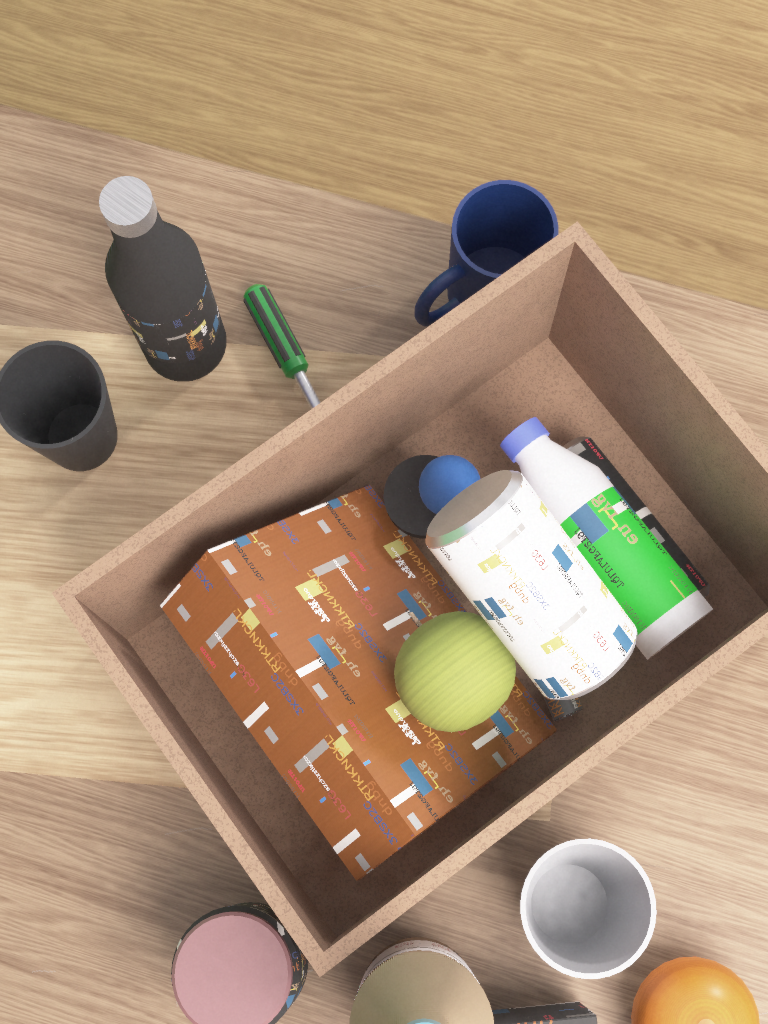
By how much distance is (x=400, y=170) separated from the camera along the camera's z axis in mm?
2111

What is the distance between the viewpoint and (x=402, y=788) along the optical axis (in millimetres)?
837

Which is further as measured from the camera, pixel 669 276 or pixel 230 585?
pixel 669 276

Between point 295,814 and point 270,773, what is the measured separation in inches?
1.24

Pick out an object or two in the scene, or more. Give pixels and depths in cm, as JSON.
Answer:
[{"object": "can", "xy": [532, 585], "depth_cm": 80.4}, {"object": "ball", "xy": [445, 480], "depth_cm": 92.5}]

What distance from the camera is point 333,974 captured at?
0.957m

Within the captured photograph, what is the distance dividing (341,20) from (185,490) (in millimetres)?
1338

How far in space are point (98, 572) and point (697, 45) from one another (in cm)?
160.9

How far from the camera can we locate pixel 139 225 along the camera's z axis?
2.737 ft

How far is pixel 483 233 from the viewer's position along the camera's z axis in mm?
1042

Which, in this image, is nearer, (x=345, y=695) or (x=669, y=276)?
(x=345, y=695)

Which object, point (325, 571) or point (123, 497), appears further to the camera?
point (123, 497)

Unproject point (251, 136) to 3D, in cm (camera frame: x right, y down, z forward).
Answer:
(-19.0, -53.8, 212.6)

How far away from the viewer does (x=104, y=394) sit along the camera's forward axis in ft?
3.109

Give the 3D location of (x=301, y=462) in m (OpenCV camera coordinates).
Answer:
(-0.051, -0.030, 0.912)

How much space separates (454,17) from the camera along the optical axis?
2166mm

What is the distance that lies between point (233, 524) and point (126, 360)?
0.190 meters

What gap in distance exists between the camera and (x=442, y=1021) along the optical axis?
69.8 cm
